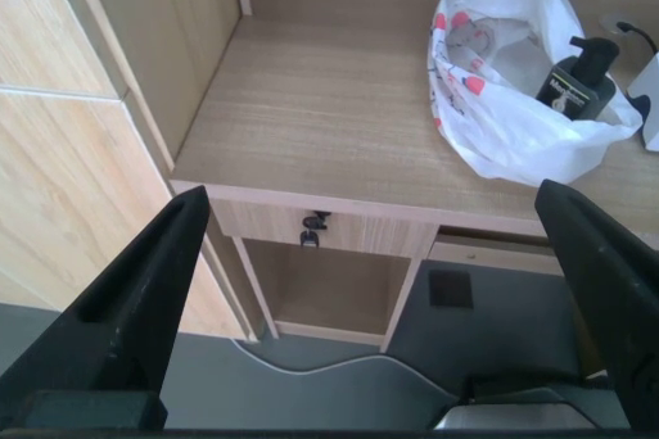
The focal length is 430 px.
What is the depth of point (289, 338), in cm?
109.1
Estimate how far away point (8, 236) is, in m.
0.672
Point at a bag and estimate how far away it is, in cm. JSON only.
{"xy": [506, 23], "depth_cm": 60.8}
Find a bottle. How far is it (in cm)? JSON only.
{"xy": [578, 90], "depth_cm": 43.6}
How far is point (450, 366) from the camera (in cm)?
105.3
